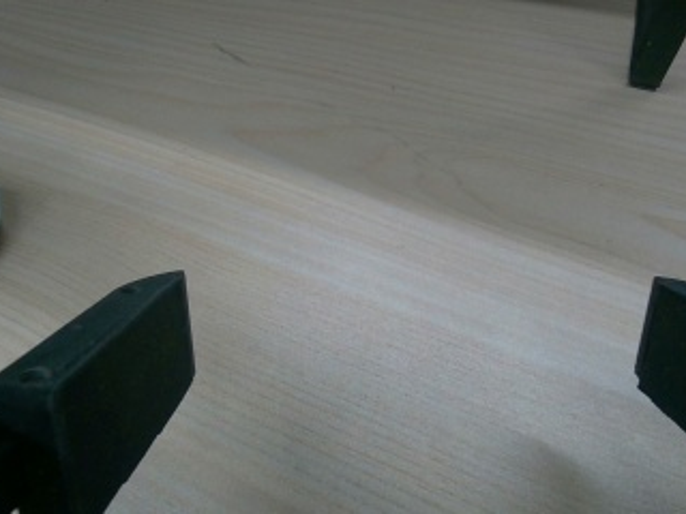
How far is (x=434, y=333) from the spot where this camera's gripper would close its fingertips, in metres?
0.060

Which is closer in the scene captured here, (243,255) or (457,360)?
(457,360)

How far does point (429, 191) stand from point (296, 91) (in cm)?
11.2

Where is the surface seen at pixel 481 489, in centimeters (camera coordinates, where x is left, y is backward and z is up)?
(-4.0, -13.2, -6.7)

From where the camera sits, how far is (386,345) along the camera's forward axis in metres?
0.163

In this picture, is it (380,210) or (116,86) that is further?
(116,86)

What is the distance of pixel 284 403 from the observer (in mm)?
151

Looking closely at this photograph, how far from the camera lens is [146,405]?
7.3 cm

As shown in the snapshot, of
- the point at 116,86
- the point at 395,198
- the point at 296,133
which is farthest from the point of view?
the point at 116,86

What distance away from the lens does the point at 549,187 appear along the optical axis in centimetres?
21.3

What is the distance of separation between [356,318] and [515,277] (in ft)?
0.213

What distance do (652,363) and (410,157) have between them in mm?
161

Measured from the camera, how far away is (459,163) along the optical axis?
0.226 meters

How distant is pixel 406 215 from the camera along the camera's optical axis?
0.204 meters

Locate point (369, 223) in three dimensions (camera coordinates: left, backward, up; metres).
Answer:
(-0.012, -0.202, 0.014)

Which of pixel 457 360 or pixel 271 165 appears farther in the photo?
pixel 271 165

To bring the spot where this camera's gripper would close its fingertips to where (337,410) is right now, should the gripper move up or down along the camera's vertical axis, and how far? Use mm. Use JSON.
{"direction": "down", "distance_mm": 42}

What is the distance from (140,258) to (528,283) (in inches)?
6.14

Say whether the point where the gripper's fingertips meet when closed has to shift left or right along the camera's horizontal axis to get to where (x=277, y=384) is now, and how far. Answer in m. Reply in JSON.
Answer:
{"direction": "left", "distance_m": 0.037}

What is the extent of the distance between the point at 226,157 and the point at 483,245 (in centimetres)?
13.2

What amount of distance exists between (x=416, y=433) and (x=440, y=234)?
0.280ft

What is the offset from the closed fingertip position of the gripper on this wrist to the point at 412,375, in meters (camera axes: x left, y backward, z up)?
(-0.008, -0.044, -0.033)

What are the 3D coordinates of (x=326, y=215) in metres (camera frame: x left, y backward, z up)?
(0.007, -0.206, 0.018)

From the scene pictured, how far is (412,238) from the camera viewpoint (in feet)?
0.640

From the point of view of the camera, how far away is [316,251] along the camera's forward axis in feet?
0.634

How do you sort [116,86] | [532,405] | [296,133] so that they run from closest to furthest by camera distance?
1. [532,405]
2. [296,133]
3. [116,86]

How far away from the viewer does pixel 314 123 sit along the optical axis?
0.252 m
